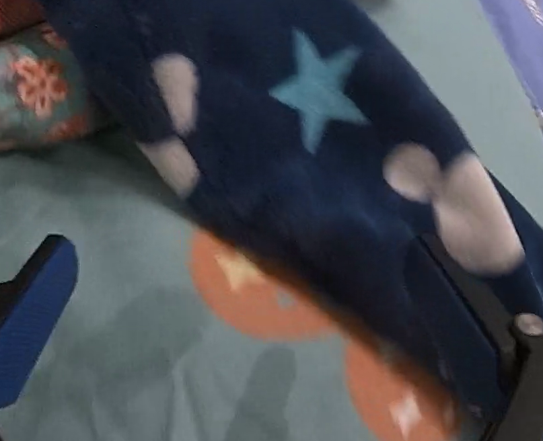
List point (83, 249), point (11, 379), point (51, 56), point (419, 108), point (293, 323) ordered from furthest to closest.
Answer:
point (419, 108)
point (293, 323)
point (83, 249)
point (51, 56)
point (11, 379)

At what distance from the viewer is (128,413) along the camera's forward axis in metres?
0.110

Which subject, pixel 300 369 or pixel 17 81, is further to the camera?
pixel 300 369

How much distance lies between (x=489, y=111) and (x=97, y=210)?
272 mm

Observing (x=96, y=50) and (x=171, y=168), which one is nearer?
(x=96, y=50)

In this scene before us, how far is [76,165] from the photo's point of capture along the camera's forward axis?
13.0 centimetres

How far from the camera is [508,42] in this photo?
460 mm

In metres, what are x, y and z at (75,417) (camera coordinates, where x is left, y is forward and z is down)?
(0.055, 0.103, 0.062)

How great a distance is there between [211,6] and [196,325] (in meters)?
0.107

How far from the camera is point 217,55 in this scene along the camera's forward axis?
5.25 inches

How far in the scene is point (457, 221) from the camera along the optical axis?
176mm

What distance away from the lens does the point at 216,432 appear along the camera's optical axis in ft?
0.383

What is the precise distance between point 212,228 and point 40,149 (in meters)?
0.066

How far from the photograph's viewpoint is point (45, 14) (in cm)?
8.8

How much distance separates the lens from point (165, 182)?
0.465 feet

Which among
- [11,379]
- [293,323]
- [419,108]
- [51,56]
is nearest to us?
[11,379]

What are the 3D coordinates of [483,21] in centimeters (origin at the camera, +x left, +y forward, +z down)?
(-20.2, 31.2, -17.1)

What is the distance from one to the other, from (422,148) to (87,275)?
148 millimetres

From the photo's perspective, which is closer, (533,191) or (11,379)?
(11,379)

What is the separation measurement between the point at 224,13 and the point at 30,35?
0.068 metres

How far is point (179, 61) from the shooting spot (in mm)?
119

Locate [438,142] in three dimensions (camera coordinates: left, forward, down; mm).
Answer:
(-78, 179, -33)

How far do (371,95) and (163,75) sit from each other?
0.326 ft
